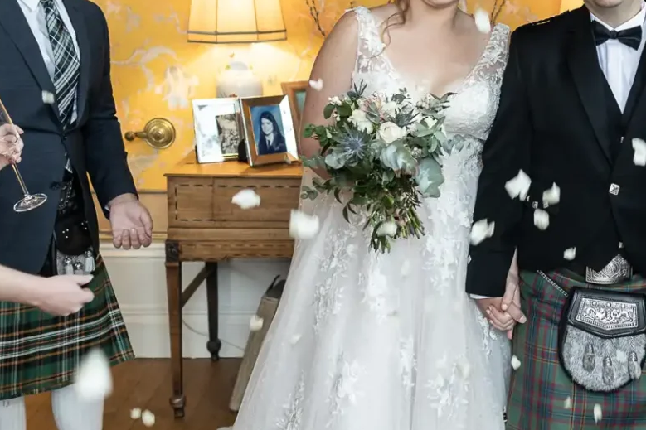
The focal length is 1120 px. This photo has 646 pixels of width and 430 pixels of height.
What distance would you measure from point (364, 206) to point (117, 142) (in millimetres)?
1022

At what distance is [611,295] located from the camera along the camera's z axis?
2.28 metres

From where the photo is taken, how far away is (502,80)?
2.41m

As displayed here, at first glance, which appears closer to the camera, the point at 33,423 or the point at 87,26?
the point at 87,26

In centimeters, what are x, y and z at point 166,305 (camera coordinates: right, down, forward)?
(-61, 36, 465)

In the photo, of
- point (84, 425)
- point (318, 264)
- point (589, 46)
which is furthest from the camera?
point (84, 425)

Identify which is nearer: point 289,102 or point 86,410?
point 86,410

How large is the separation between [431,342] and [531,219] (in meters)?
0.37

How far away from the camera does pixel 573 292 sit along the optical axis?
7.58 feet

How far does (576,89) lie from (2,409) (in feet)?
5.57

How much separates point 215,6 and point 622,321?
7.16 ft

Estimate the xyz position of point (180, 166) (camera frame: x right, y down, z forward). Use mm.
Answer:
(-486, -172, 4031)

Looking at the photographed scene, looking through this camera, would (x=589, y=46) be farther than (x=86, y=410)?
No

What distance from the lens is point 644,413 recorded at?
2.34m

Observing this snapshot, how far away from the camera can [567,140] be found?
228 centimetres

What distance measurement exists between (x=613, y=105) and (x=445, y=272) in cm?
55

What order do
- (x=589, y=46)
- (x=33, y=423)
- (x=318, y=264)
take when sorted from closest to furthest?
1. (x=589, y=46)
2. (x=318, y=264)
3. (x=33, y=423)

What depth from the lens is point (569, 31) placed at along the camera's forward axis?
7.63 ft

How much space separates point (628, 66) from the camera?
2283 mm

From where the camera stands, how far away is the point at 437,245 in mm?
2530

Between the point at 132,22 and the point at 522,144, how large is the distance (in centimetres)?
241

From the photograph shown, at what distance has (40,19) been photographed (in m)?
2.99

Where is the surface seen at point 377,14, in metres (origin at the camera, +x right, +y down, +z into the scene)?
(0.13, -0.48, 2.70)
